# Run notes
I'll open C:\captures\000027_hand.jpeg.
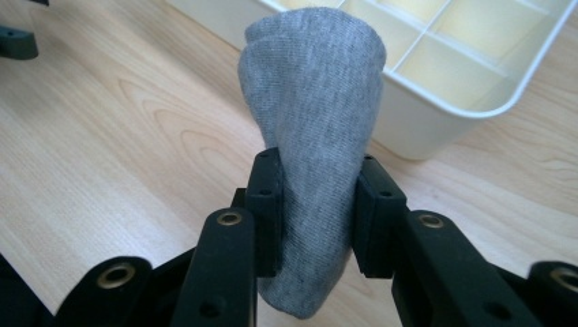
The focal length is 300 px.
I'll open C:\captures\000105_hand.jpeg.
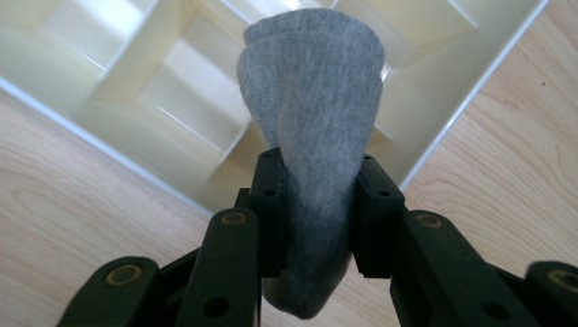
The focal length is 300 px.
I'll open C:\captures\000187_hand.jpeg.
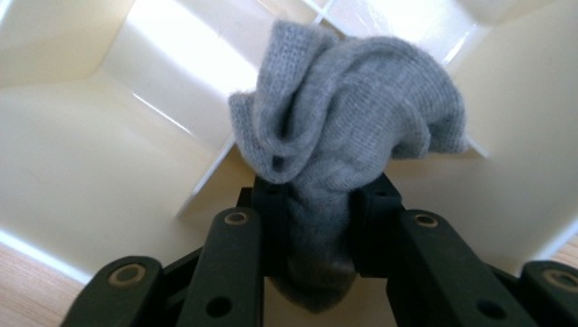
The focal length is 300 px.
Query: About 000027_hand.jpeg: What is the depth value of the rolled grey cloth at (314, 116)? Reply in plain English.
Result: Around 0.084 m.
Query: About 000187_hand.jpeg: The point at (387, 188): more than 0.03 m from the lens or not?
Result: yes
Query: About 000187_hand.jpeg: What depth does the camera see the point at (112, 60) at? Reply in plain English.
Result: It's 0.114 m away.
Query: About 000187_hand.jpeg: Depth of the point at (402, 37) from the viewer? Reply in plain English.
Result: It's about 0.115 m away.
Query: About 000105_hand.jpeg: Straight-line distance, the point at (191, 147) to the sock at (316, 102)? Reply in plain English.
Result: 0.103 m
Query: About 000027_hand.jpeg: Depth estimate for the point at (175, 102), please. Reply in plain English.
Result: 0.234 m or so.
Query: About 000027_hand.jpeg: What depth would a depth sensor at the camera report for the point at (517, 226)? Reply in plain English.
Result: Estimated at 0.195 m.
